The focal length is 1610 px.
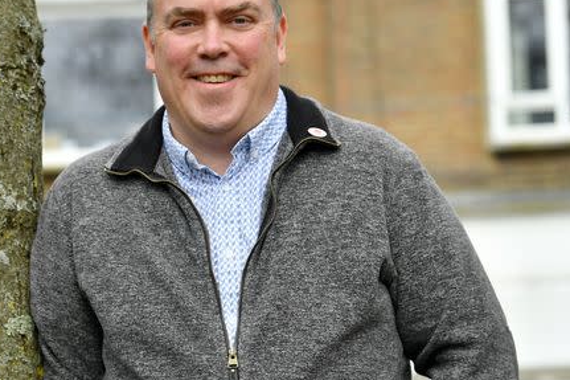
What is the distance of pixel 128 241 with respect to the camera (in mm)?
3324

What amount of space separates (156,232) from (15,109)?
1.37ft

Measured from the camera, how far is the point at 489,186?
1584 centimetres

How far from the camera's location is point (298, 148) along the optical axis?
3.33 meters

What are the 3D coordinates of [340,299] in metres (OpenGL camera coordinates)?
(0.11, -0.22, -3.20)

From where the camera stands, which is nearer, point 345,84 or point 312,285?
point 312,285

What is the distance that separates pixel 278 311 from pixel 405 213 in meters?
0.35

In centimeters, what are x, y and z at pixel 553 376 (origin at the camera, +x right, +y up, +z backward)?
(257, -179, -1555)

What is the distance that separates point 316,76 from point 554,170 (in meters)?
2.49

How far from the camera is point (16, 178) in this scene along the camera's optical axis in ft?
11.1

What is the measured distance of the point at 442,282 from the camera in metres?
3.30

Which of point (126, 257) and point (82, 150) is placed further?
point (82, 150)

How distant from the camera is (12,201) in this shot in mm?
3367

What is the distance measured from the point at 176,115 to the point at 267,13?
285 millimetres

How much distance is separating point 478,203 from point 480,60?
1.39 meters

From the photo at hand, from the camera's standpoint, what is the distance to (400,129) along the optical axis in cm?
1591

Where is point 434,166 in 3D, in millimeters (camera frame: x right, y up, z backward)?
(1453, 230, -15831)

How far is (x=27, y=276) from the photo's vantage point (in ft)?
11.1

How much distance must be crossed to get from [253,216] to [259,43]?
36 cm

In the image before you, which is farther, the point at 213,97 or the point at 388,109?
the point at 388,109

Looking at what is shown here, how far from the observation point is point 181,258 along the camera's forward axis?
3.26 m
